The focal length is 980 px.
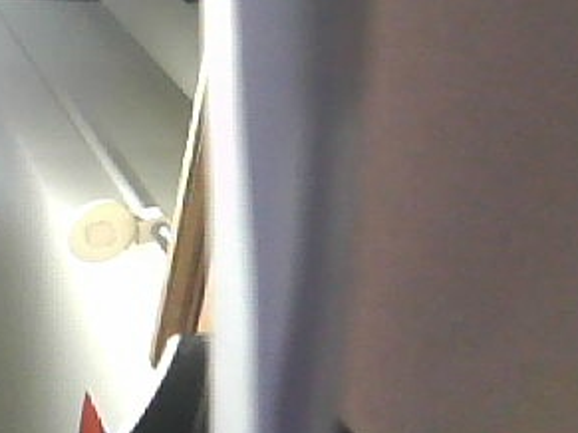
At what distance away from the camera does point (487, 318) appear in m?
0.342

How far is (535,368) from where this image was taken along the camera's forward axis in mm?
338

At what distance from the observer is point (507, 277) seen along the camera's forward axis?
340 millimetres

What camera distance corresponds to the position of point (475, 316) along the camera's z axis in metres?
0.343

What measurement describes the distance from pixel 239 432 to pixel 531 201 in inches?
9.75

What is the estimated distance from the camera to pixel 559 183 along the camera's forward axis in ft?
1.097

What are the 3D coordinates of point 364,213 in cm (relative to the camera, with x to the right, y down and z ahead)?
(2.7, -0.1, 35.3)

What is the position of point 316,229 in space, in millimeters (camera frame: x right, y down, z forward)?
(6, 3, 199)

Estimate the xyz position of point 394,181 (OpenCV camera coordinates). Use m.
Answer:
(0.037, -0.012, 0.348)

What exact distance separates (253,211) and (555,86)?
234 millimetres

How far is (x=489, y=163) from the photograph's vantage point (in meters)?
0.340

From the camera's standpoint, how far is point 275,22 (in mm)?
140

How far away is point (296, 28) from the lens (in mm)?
154

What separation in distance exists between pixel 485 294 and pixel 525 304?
0.013 metres

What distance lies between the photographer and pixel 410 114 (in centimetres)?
34.1
